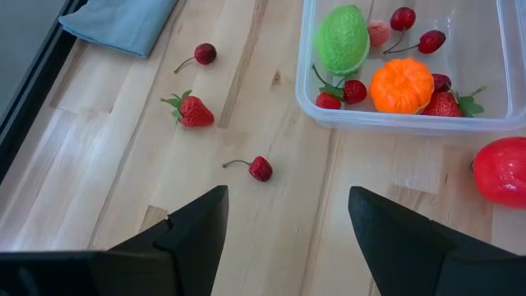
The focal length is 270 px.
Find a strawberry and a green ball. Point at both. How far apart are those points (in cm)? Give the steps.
Strawberry: at (192, 114), depth ≈ 26.7 cm
Green ball: at (342, 36), depth ≈ 24.0 cm
Difference in the image plane ≈ 15.8 cm
Depth difference = 26.7 - 24.0 = 2.7 cm
Total distance = √(difference in the image plane² + depth difference²) = √(15.8² + 2.7²) = 16.0 cm
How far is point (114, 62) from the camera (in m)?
0.330
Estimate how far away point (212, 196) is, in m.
0.094
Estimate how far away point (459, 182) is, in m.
0.237
